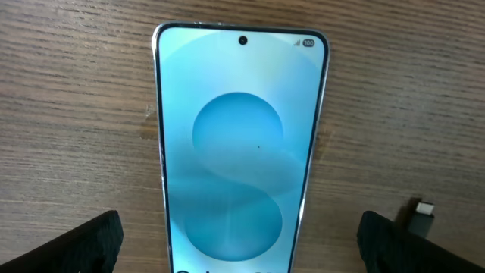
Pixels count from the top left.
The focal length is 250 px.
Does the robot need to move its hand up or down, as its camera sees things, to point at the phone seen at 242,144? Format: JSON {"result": "up"}
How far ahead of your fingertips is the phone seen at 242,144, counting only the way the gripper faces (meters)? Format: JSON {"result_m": 0.031}
